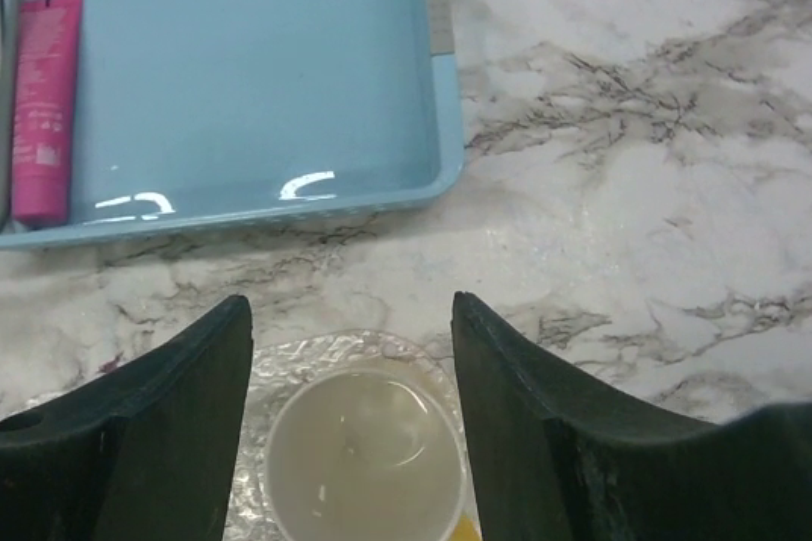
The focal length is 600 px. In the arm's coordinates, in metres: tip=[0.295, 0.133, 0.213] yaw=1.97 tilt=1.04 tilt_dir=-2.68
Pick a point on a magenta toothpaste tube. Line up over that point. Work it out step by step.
Magenta toothpaste tube: pixel (47, 18)
Where the gripper would land: (404, 320)
Gap right in the image ≈ -0.220 m
Gap up in the image ≈ 0.193 m
Image right, in the arm's axes = (cos(yaw), sin(yaw)) = (cos(1.97), sin(1.97)) = (-0.389, 0.921)
Image up, in the arm's axes = (-sin(yaw), cos(yaw)) = (-0.921, -0.389)
Move = gap right × image right + gap up × image up = -0.220 × (-0.389, 0.921) + 0.193 × (-0.921, -0.389) = (-0.092, -0.278) m
Goal = tip + move = (0.295, 0.133) + (-0.092, -0.278) = (0.203, -0.145) m
Distance to move = √((-0.092)² + (-0.278)²) = 0.293 m
Already lined up (within 0.02 m)? 0.293 ≥ 0.02, so no
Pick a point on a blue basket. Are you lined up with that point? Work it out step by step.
Blue basket: pixel (270, 68)
Where the gripper would land: (404, 320)
Gap right in the image ≈ -0.078 m
Gap up in the image ≈ 0.153 m
Image right, in the arm's axes = (cos(yaw), sin(yaw)) = (cos(1.97), sin(1.97)) = (-0.389, 0.921)
Image up, in the arm's axes = (-sin(yaw), cos(yaw)) = (-0.921, -0.389)
Move = gap right × image right + gap up × image up = -0.078 × (-0.389, 0.921) + 0.153 × (-0.921, -0.389) = (-0.111, -0.131) m
Goal = tip + move = (0.295, 0.133) + (-0.111, -0.131) = (0.184, 0.002) m
Distance to move = √((-0.111)² + (-0.131)²) = 0.172 m
Lined up (within 0.02 m)? 0.172 ≥ 0.02, so no
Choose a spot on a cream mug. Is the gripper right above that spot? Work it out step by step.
Cream mug: pixel (364, 450)
Where the gripper would land: (404, 320)
Gap right in the image ≈ -0.023 m
Gap up in the image ≈ -0.071 m
Image right, in the arm's axes = (cos(yaw), sin(yaw)) = (cos(1.97), sin(1.97)) = (-0.389, 0.921)
Image up, in the arm's axes = (-sin(yaw), cos(yaw)) = (-0.921, -0.389)
Move = gap right × image right + gap up × image up = -0.023 × (-0.389, 0.921) + (-0.071) × (-0.921, -0.389) = (0.074, 0.006) m
Goal = tip + move = (0.295, 0.133) + (0.074, 0.006) = (0.369, 0.139) m
Distance to move = √(0.074² + 0.006²) = 0.074 m
Lined up (within 0.02 m)? 0.074 ≥ 0.02, so no
